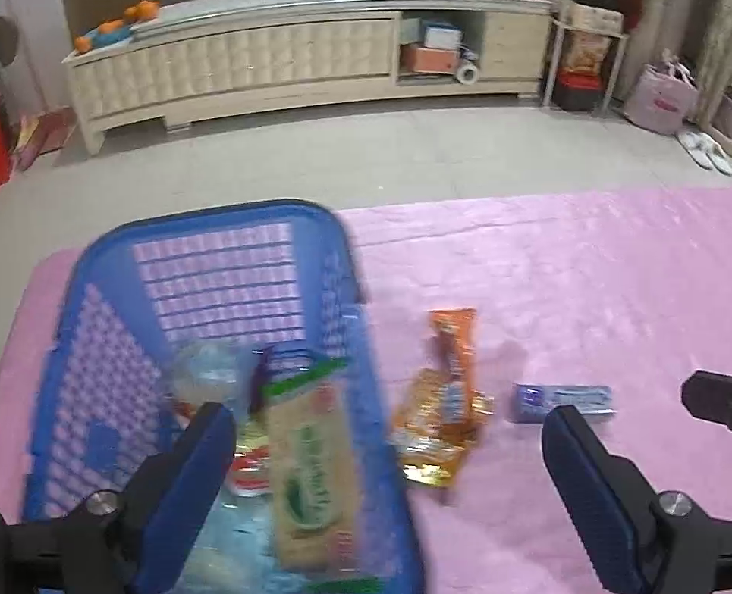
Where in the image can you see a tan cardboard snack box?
(315, 479)

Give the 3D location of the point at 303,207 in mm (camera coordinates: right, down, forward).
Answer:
(-40, -56, 289)

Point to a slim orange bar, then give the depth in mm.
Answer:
(455, 357), 332 mm

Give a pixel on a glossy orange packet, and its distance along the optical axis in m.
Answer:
[436,433], 0.310 m

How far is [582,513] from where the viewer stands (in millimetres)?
83

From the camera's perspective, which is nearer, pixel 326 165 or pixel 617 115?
pixel 326 165

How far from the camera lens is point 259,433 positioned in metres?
0.303

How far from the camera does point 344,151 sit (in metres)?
1.355

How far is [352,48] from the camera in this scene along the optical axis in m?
1.366

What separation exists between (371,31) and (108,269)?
1361 millimetres

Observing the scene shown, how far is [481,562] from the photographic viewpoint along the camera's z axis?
0.840 ft

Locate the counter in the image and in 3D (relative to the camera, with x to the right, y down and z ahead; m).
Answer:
[645,289], at (0.283, -0.005, 0.412)

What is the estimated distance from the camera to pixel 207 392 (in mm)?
297

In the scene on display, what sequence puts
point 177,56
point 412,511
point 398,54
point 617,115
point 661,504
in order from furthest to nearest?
point 617,115 > point 398,54 > point 177,56 > point 412,511 > point 661,504

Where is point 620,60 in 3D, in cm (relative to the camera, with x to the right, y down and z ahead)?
(99.0, -92.7, 145.3)

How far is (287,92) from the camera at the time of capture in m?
1.434

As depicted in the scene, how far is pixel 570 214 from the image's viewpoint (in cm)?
48.6

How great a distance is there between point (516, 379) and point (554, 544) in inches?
5.30

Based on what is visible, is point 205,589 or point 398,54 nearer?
point 205,589

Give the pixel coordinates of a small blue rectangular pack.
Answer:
(563,395)

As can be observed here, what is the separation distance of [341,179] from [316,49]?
0.487 meters

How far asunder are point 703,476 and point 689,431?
0.042m

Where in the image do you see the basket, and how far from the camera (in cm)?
(98, 441), 23.6 cm
